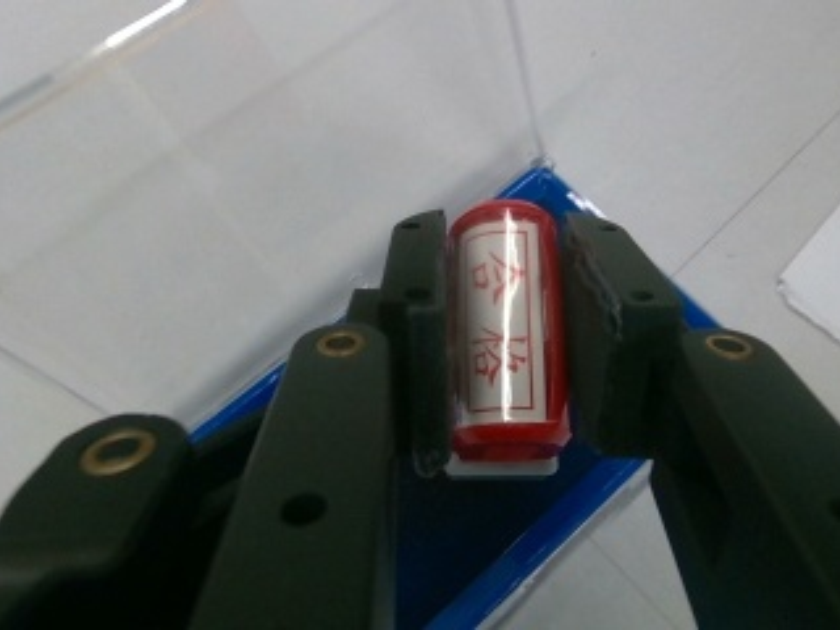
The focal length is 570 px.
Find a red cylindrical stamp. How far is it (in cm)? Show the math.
Pixel: (507, 334)
Opposite edges: (506, 200), (512, 460)
Apparent size = √((512 - 506)² + (460 - 200)²) = 260 px
Actual size ≈ 4.9 cm
Distance from the camera = focal length × actual size / apparent size = 570 × 4.9 / 260 = 10.7 cm
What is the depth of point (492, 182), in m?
0.19
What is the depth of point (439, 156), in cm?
19.6
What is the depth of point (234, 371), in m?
0.17
